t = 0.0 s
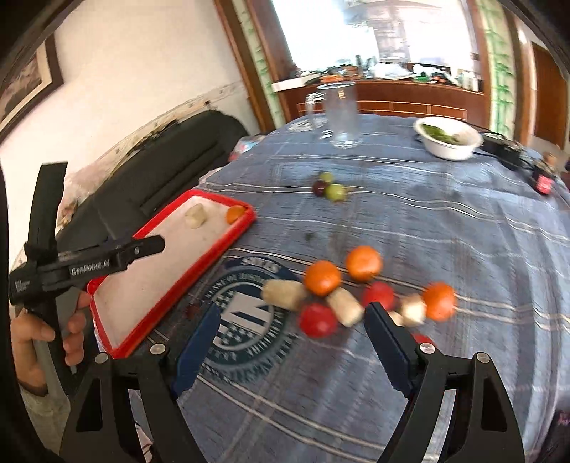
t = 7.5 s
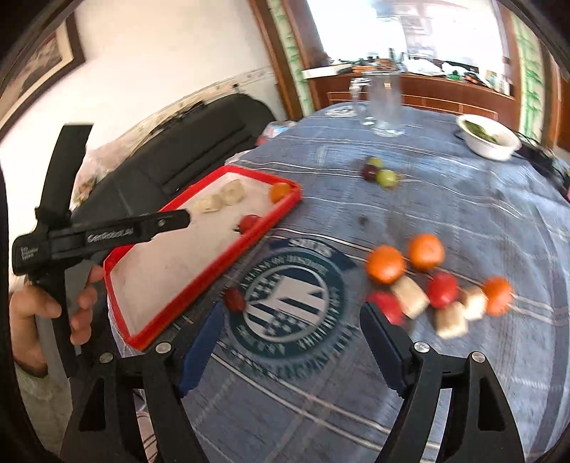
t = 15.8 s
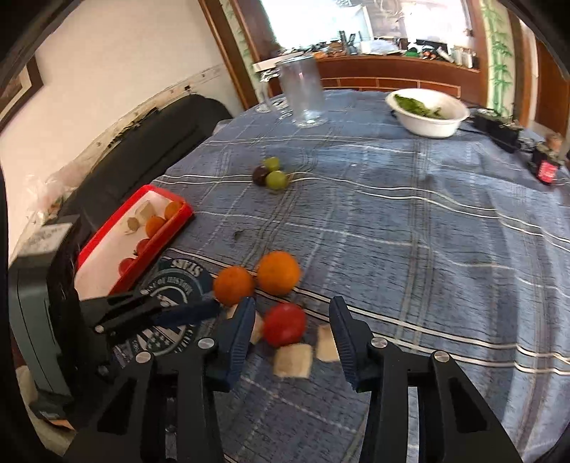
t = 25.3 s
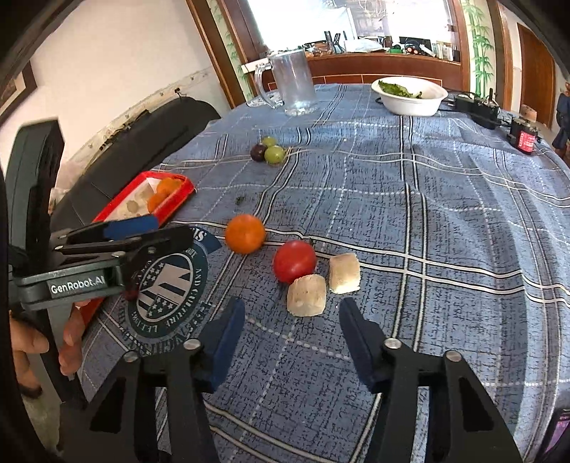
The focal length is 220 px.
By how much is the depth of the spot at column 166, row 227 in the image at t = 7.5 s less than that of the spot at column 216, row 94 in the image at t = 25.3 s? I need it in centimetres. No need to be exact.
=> 121 cm
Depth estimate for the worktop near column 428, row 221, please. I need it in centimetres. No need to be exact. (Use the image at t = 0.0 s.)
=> 25 cm
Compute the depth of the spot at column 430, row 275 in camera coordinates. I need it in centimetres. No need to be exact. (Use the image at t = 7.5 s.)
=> 18 cm
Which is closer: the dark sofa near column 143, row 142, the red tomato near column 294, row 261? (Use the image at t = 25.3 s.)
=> the red tomato
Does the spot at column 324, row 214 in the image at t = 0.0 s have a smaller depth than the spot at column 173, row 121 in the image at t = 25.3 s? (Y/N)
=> Y
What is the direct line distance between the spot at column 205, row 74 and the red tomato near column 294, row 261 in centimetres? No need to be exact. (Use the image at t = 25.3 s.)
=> 186 cm
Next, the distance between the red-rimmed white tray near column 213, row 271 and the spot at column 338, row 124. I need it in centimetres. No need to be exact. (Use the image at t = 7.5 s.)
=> 49 cm
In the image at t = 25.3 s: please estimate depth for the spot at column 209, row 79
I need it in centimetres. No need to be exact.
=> 128 cm
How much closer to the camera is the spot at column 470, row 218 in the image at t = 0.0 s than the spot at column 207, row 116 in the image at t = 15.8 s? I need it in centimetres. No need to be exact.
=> 88 cm
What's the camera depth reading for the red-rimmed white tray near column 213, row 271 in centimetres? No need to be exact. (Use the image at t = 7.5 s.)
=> 23 cm
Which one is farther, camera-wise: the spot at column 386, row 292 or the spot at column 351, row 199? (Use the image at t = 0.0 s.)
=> the spot at column 351, row 199
